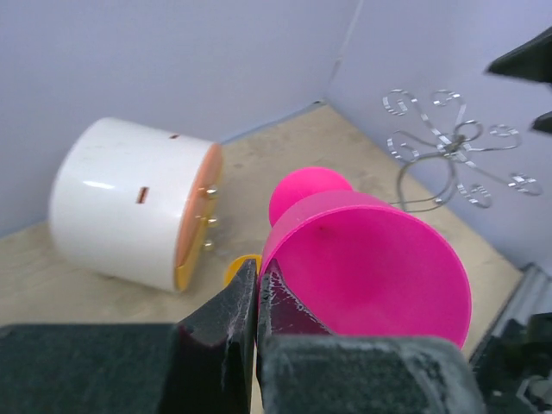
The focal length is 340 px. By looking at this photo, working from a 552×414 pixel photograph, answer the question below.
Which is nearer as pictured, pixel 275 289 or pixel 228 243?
pixel 275 289

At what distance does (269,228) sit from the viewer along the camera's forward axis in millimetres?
728

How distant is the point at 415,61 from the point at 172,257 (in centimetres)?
74.5

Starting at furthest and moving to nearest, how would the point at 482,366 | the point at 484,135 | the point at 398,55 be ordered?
1. the point at 398,55
2. the point at 484,135
3. the point at 482,366

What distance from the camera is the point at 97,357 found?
3.1 cm

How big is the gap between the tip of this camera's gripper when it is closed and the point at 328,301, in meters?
0.06

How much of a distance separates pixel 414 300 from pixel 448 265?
0.096ft

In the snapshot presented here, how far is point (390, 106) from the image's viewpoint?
919 mm

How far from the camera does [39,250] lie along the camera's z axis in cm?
58.7

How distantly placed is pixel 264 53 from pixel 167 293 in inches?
21.45

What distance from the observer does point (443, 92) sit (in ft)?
2.63

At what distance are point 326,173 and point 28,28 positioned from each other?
43.1 cm

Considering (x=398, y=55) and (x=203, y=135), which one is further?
(x=398, y=55)

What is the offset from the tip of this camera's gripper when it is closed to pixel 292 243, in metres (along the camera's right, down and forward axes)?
(0.015, -0.006, 0.044)

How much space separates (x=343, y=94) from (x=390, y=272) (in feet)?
3.08

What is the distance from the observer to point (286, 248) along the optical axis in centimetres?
18.9

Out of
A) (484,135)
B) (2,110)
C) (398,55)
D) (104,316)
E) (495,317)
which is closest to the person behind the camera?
(2,110)

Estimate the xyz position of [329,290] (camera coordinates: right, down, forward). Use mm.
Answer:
(28, 45, 190)

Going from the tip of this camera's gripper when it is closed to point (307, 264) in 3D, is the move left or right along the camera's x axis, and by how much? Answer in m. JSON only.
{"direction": "right", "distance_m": 0.024}

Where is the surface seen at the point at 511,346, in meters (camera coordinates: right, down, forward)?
(0.451, 0.266, 0.647)

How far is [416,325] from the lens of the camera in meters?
0.16

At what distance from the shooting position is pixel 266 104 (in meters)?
0.88

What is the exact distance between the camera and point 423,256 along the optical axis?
154 millimetres

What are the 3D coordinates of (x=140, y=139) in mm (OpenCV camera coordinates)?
(-194, -98, 462)

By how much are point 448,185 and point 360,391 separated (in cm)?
97.6

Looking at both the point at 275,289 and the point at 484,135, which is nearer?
the point at 275,289

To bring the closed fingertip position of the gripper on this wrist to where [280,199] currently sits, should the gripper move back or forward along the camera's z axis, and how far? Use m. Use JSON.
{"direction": "forward", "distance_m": 0.127}
